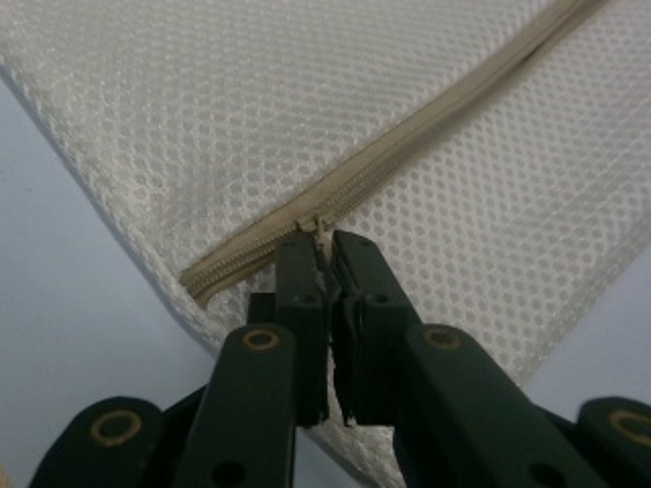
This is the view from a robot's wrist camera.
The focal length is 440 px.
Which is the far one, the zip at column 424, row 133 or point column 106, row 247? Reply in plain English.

Of the zip at column 424, row 133 and point column 106, row 247, the one farther from the camera is the zip at column 424, row 133.

